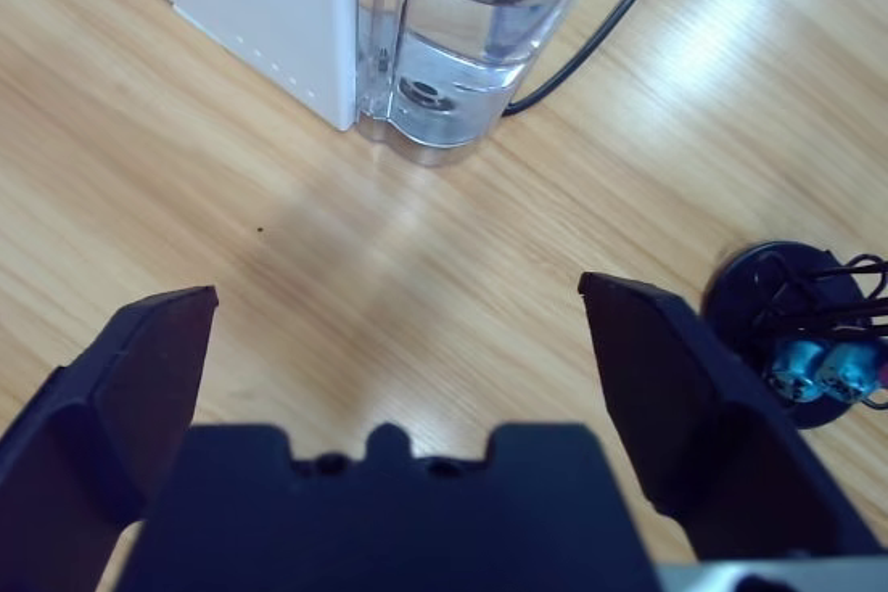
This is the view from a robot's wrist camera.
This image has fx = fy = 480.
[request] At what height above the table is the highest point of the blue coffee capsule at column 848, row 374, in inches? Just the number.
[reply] 3.0
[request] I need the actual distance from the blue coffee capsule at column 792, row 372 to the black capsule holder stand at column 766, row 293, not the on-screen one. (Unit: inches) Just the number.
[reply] 2.2
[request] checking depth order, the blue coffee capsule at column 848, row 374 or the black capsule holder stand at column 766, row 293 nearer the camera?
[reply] blue coffee capsule
